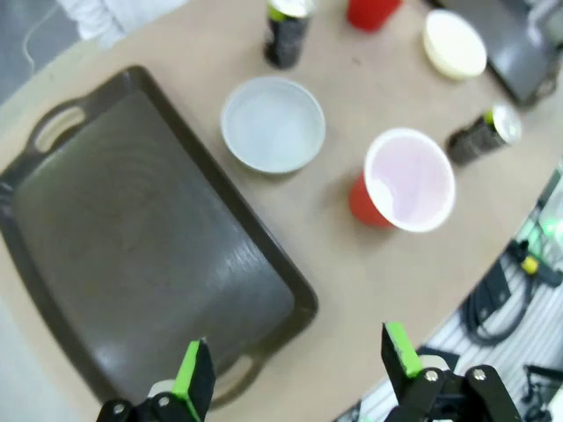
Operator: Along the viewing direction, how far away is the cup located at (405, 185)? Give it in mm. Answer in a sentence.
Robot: The camera is separated from the cup located at (405, 185) by 344 mm.
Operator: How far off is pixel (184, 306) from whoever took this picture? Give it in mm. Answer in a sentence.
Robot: Relative to the camera, pixel (184, 306) sits at a depth of 340 mm.
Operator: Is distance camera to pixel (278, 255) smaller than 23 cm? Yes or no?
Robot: No
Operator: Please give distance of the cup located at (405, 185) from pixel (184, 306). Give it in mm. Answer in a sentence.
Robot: The 3D distance between the cup located at (405, 185) and pixel (184, 306) comes to 286 mm.
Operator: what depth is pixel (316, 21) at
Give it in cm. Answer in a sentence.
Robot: The camera is separated from pixel (316, 21) by 42 cm.
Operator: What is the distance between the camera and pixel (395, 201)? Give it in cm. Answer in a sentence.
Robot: From the viewpoint of this photo, pixel (395, 201) is 36 cm away.
